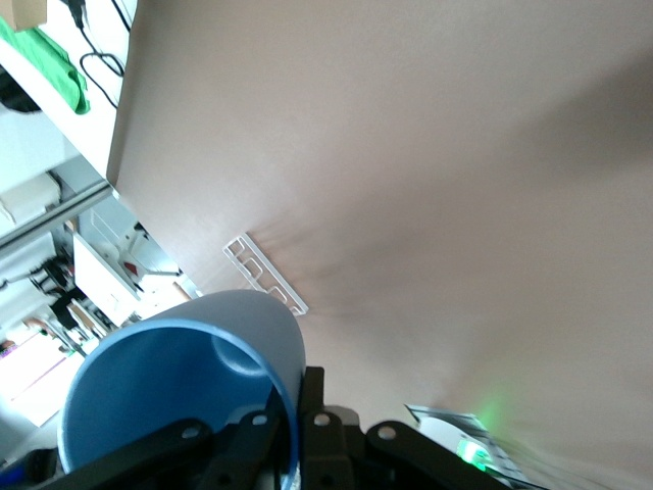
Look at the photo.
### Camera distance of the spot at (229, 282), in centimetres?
111.4

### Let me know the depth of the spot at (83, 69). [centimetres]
85.4

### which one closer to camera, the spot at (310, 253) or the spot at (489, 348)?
spot at (489, 348)

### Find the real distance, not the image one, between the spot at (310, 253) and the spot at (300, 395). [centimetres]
61.7

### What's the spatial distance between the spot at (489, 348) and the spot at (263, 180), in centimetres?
46.7

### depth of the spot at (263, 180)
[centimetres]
70.1

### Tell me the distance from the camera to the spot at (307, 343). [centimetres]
104.1

